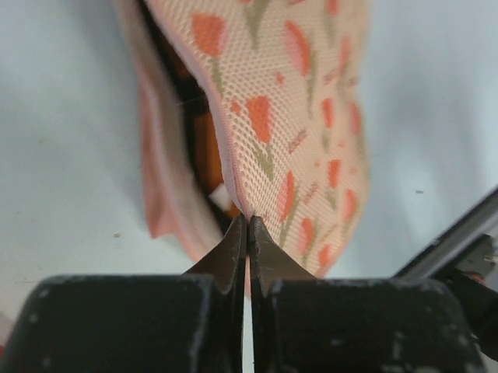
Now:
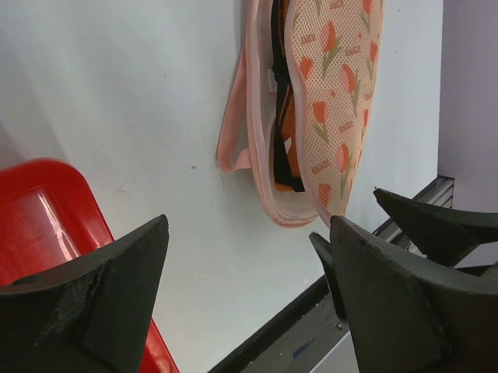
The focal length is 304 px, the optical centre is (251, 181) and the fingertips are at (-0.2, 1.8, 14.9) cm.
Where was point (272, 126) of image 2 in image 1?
[191, 170]
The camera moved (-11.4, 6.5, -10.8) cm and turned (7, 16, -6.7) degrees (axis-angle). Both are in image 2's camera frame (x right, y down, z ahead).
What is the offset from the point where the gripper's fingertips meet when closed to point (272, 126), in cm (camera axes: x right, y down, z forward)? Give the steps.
In image 1: (191, 170)
Lens distortion: small
Without the rotation = (191, 170) rotated by (-7, -16, 6.7) degrees = (95, 195)
Disparity in x = 95 - 272 = -177 px
Pixels from centre = 95 - 251 = -156 px
Depth = (focal length · move right - pixels from centre · move ahead) / disparity = (304 · (-11.4) - (-156) · (-10.8)) / (-177) = (-3465.6 - 1684.8) / (-177) = -5150.4 / (-177) = 29.1 cm
Right of the camera = (x - centre x) · depth / focal length = (272 - 251) · 29.1 / 304 = 2.0 cm
Down from the camera = (y - centre y) · depth / focal length = (126 - 181) · 29.1 / 304 = -5.3 cm
From the fingertips = (right, down, depth) - fingertips = (2.0, -5.3, 29.1) - (-0.2, 1.8, 14.9) = (2.2, -7.1, 14.2) cm
Between the fingers? no
